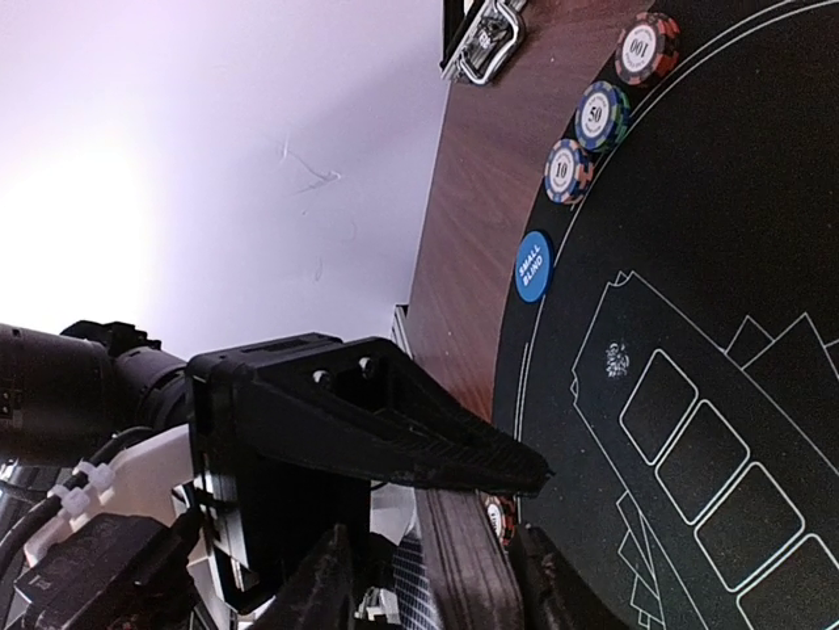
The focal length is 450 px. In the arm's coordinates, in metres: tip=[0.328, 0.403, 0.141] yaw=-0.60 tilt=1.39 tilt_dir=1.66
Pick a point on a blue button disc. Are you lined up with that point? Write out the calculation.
Blue button disc: at (534, 261)
Spot straight below the gripper: (754, 496)
Error right in the image ≈ -0.121 m
Error up in the image ≈ 0.166 m
Image right, in the arm's axes = (cos(yaw), sin(yaw)) = (cos(-0.60), sin(-0.60)) = (0.825, -0.565)
Image up, in the arm's axes = (-sin(yaw), cos(yaw)) = (0.565, 0.825)
Move = error right * image right + error up * image up = -0.121 * (0.825, -0.565) + 0.166 * (0.565, 0.825) = (-0.006, 0.205) m
New position = tip + move = (0.328, 0.403) + (-0.006, 0.205) = (0.322, 0.608) m
Length of the move = sqrt((-0.006)^2 + 0.205^2) = 0.205 m
Lined up (within 0.02 m)? 0.205 >= 0.02, so no
